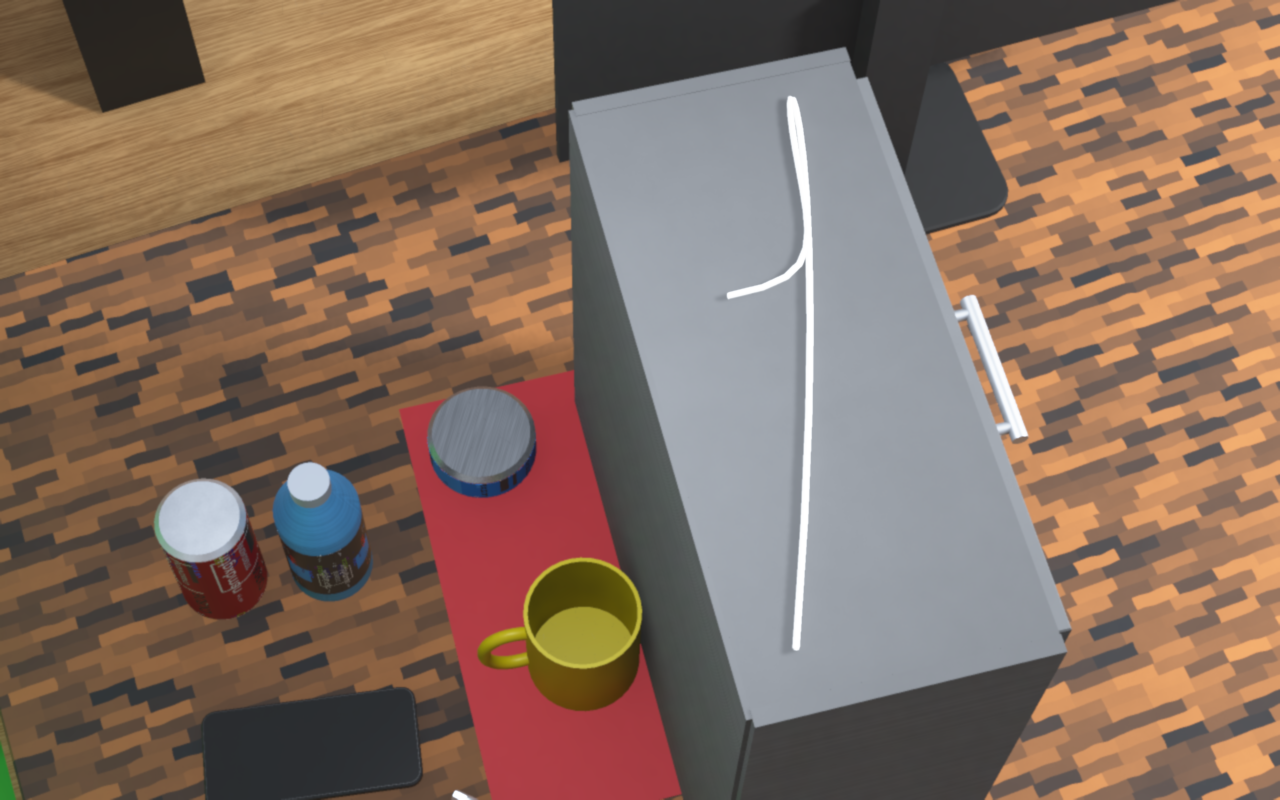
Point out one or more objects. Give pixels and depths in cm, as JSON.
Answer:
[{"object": "can", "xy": [211, 548], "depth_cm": 153.2}]

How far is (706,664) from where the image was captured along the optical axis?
4.237 feet

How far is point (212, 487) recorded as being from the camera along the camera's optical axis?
1.554 m

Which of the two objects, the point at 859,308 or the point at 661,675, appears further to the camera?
the point at 661,675

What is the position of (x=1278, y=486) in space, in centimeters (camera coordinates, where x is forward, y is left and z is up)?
(170.4, -50.9, -6.9)

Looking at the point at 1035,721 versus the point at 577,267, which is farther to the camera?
the point at 1035,721

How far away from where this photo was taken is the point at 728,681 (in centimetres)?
121.6

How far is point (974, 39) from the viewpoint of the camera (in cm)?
171.5

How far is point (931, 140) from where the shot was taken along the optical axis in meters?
1.837

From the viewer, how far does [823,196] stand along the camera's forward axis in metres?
1.338

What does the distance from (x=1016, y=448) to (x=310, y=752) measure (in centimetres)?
60.4

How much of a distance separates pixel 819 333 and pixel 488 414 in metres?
0.453

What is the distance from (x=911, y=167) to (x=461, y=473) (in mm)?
479

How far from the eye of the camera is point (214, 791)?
5.142 ft

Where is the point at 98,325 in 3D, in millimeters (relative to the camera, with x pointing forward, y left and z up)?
(1752, 443, 61)

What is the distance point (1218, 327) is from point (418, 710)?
0.727 m

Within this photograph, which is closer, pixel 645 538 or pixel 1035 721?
pixel 645 538

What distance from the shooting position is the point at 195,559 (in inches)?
60.25
